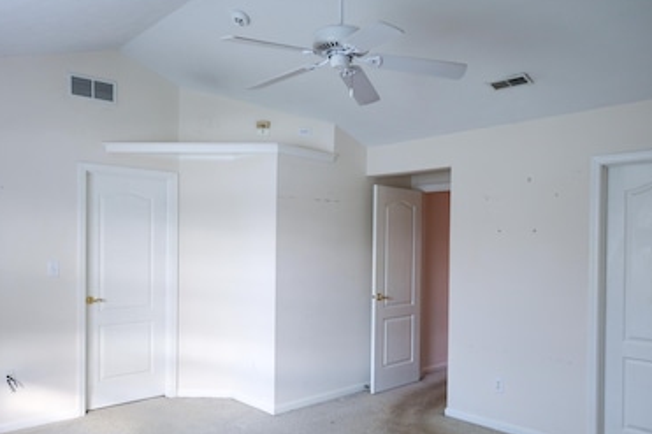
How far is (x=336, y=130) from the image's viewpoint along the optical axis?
480 centimetres

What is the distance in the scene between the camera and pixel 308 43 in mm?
3479

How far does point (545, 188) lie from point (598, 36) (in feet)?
3.96

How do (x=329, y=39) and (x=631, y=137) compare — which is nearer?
(x=329, y=39)

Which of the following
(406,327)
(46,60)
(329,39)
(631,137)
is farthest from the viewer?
(406,327)

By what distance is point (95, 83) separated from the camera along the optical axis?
14.2 ft

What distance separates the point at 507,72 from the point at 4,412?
4.26 meters

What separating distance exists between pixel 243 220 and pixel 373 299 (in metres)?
1.46

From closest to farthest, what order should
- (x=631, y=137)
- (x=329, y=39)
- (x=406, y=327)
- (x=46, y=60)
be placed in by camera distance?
(x=329, y=39)
(x=631, y=137)
(x=46, y=60)
(x=406, y=327)

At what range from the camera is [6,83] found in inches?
153

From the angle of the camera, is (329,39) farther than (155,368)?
No

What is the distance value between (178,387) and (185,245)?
1.31 m

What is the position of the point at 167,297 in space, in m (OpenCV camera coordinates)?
(-1.43, 0.74, 4.65)

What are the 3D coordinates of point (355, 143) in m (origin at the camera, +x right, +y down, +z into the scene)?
(0.28, -0.69, 5.00)

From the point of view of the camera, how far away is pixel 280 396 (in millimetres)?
4281

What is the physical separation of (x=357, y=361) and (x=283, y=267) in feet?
4.24

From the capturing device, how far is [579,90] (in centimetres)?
338

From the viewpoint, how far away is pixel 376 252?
4.94 m

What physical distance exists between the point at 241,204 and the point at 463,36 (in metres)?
2.36

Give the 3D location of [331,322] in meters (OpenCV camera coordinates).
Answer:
(0.05, 0.97, 4.70)

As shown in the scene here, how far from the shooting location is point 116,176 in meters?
4.43

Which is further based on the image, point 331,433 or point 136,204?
point 136,204

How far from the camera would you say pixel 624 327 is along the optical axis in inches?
136
